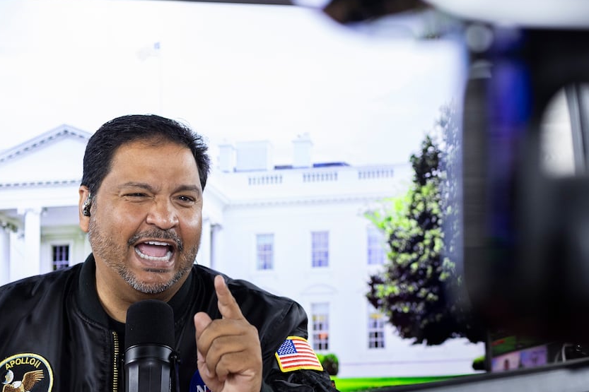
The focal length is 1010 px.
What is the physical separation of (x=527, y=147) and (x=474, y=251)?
0.25ft

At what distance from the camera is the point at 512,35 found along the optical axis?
1.80 feet

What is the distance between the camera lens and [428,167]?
12.3ft

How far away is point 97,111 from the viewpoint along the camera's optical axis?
353cm

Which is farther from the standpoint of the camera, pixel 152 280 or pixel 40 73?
pixel 40 73

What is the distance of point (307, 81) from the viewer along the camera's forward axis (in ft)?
12.2

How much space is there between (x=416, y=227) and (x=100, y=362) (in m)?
1.91

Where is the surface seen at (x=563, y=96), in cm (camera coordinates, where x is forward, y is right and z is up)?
(58, 16, 6)

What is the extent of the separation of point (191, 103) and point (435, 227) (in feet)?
3.31

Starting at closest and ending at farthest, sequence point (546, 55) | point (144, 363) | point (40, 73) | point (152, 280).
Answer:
point (546, 55) → point (144, 363) → point (152, 280) → point (40, 73)

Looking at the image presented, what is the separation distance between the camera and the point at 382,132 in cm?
376

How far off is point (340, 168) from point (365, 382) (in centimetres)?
79

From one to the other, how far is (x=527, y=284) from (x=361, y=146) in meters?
3.15

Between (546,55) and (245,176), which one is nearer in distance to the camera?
(546,55)

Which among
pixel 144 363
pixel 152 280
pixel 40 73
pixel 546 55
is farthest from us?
pixel 40 73

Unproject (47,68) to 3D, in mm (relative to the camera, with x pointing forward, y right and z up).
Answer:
(3475, -847, 437)

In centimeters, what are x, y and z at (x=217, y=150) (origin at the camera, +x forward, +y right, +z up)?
(367, -28, 16)

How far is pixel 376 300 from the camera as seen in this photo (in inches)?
149

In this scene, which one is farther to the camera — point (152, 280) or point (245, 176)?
point (245, 176)

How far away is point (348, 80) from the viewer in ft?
12.2

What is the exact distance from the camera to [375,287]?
3.79m

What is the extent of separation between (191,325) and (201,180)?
1.27ft

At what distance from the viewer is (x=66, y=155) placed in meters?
3.53
